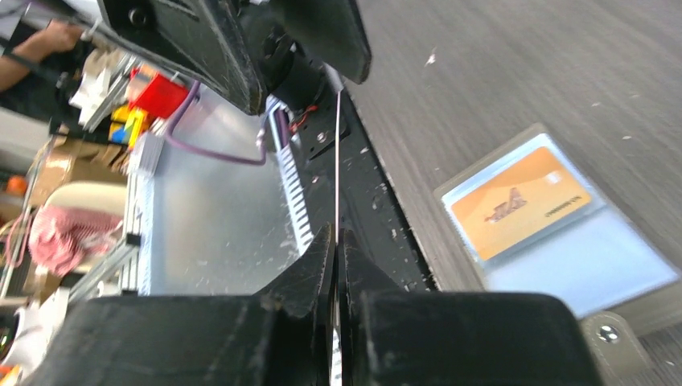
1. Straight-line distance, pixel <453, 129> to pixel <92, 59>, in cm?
134.9
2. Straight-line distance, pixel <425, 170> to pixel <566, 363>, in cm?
31.3
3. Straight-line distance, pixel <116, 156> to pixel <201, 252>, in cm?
311.4
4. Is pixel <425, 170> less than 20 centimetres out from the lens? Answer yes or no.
No
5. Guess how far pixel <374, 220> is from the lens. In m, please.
0.353
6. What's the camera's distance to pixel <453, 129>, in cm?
33.0
